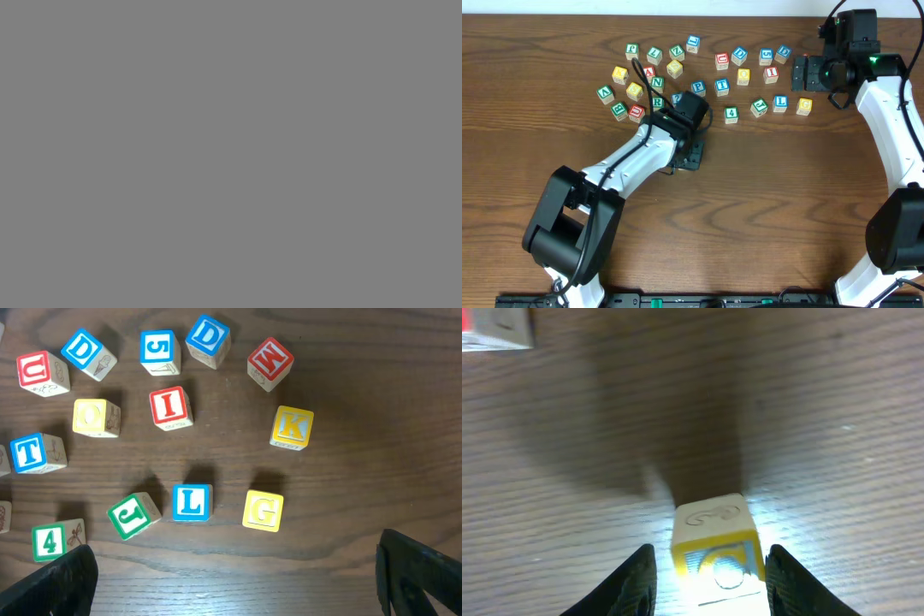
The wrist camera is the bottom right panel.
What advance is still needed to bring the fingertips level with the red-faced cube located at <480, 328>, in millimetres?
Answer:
13 mm.
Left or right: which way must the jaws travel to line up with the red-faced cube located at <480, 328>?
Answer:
Left.
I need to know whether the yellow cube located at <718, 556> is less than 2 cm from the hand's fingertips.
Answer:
Yes.
